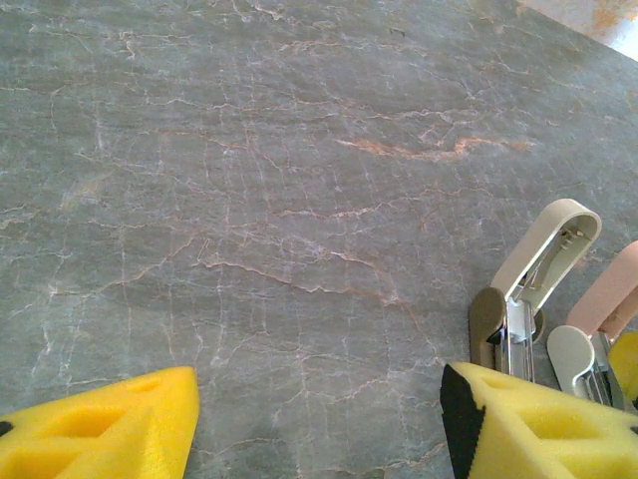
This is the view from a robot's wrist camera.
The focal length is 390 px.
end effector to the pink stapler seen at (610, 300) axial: 9.7 cm
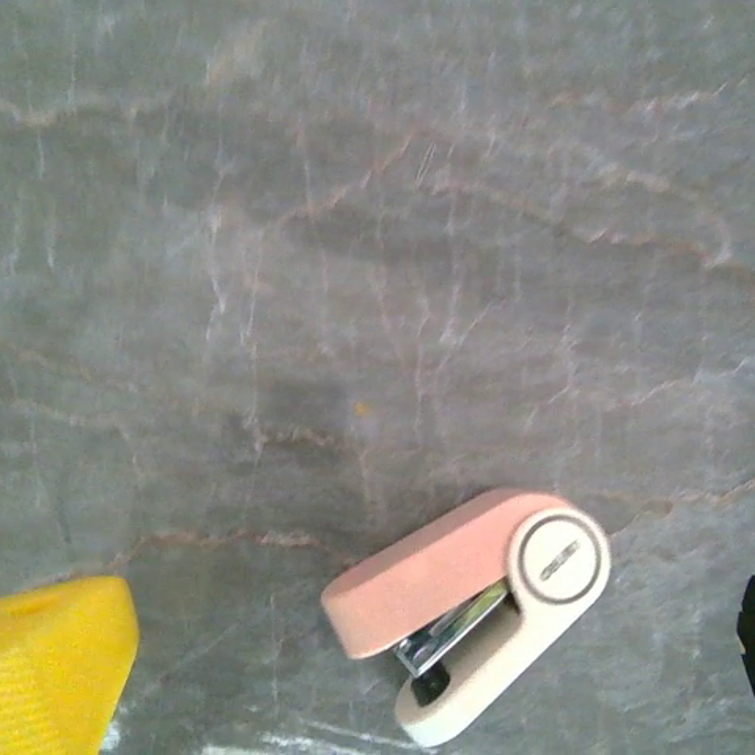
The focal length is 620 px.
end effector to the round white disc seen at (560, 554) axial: 4.6 cm
